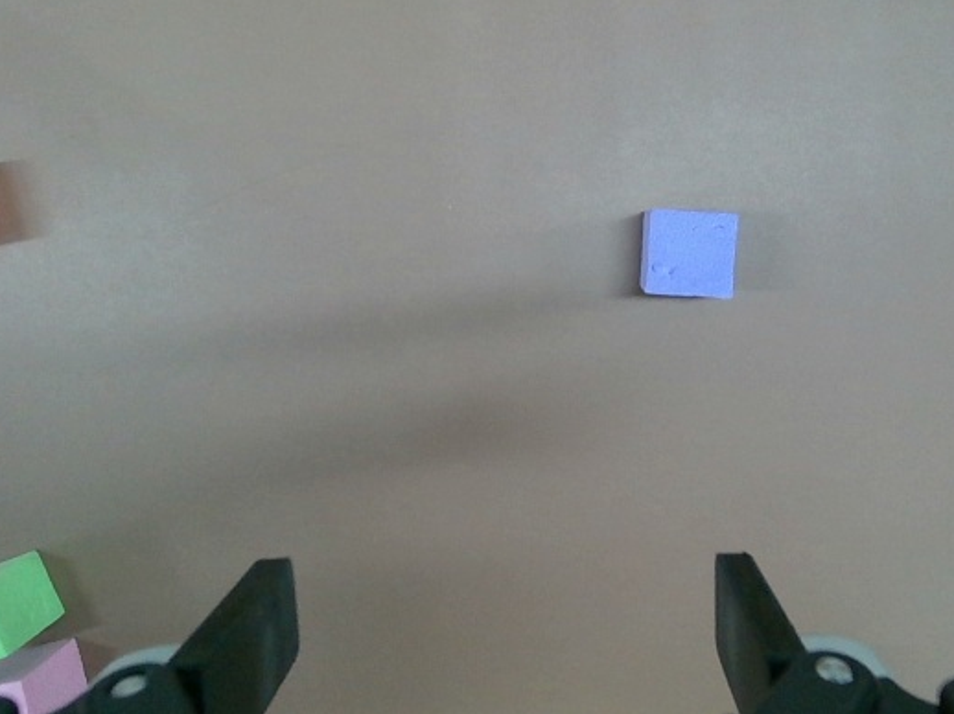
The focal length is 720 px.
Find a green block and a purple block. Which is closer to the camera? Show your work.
Green block: pixel (11, 604), depth ~ 55.9 cm
Purple block: pixel (687, 245), depth ~ 48.9 cm
Comparison: 48.9 < 55.9
Answer: purple block
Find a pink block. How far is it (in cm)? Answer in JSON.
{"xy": [41, 678], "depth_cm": 57.1}
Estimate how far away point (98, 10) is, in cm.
55.1
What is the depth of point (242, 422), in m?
0.58
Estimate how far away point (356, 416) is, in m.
0.57
